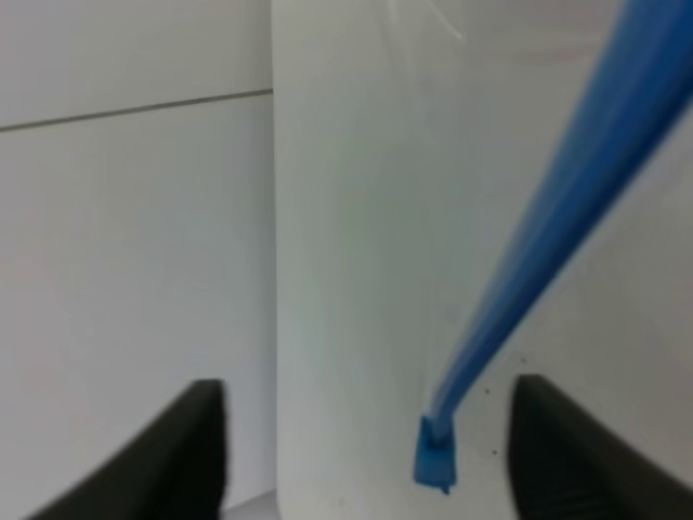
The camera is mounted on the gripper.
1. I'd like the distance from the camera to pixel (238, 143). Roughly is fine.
Roughly 39 cm from the viewpoint.
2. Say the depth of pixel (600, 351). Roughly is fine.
Its depth is about 25 cm.
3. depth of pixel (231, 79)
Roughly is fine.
About 37 cm from the camera.
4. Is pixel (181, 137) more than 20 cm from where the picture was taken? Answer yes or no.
Yes.
